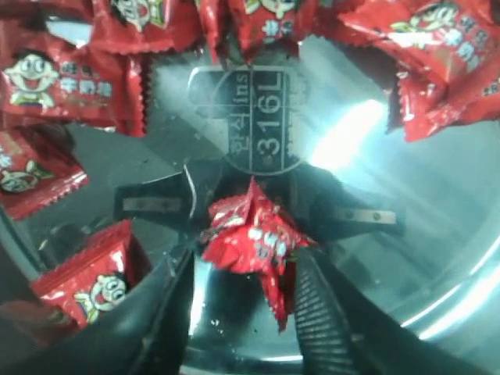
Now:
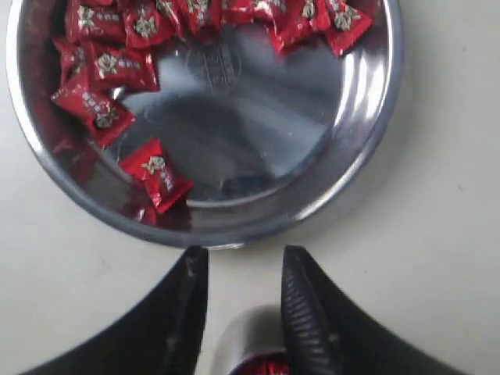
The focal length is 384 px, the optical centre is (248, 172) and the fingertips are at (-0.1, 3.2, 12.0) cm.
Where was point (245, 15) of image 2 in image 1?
[361, 38]
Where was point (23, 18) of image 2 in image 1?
out of view
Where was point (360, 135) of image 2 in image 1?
out of view
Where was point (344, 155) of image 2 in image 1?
out of view
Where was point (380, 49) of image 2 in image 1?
out of view
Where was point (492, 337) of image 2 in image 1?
out of view
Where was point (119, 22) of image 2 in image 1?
out of view
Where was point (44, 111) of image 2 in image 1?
out of view
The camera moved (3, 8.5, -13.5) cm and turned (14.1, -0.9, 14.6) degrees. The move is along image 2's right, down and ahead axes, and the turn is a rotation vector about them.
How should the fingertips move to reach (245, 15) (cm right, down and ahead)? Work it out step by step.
In image 1: (361, 38)
Lens distortion: small
Without the rotation = (361, 38) rotated by (-14.1, 0.9, -14.6) degrees = (337, 113)
Parallax in y = 113 - 15 = 98 px
Pixels from centre = 113 - 172 = -59 px
Depth = (focal length · move down - pixels from centre · move ahead) / parallax = (384 · 8.5 - (-59) · (-13.5)) / 98 = (3264 - 796.5) / 98 = 2467.5 / 98 = 25.2 cm
Right of the camera ≈ -0.2 cm
Down from the camera ≈ -10.1 cm
From the fingertips = (right, down, depth) - fingertips = (-0.2, -10.1, 25.2) - (-0.1, 3.2, 12.0) = (-0.1, -13.3, 13.2) cm
If I closed now, would that point be between the fingertips? no
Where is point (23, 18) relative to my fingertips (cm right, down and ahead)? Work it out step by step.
In image 1: out of view, so can't triangulate
Depth ≈ 23.2 cm
Right of the camera = (x - centre x) · depth / focal length = (23 - 248) · 23.2 / 384 = -13.6 cm
Down from the camera = (y - centre y) · depth / focal length = (18 - 172) · 23.2 / 384 = -9.3 cm
From the fingertips = (right, down, depth) - fingertips = (-13.6, -9.3, 23.2) - (-0.1, 3.2, 12.0) = (-13.5, -12.5, 11.2) cm
If I closed now, would that point be between the fingertips? no
